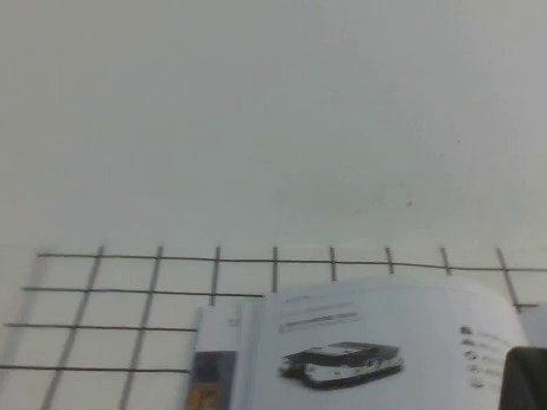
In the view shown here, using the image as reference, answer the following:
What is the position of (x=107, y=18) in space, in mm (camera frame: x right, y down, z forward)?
(-112, -126, 490)

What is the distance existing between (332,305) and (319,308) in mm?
10

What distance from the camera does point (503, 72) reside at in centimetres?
53.3

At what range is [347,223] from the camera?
0.613 metres

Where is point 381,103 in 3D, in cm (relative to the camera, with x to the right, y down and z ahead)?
(8.2, -7.7, 54.4)

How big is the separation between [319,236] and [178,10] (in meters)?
0.232

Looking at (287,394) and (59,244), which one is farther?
(59,244)

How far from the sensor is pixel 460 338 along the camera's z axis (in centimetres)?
50.8

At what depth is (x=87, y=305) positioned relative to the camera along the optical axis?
1.813ft

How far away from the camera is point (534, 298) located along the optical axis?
0.585 meters

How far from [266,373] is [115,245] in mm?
197

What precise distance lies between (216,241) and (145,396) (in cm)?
17.1

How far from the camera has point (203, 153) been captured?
22.18 inches

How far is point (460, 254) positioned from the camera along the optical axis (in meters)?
0.626

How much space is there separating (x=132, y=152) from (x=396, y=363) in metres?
0.256

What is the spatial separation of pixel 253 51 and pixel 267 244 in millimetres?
182

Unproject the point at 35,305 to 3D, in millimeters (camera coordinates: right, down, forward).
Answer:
(-182, 77, 550)

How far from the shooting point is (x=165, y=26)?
0.496m

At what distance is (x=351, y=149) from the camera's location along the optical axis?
0.568 meters
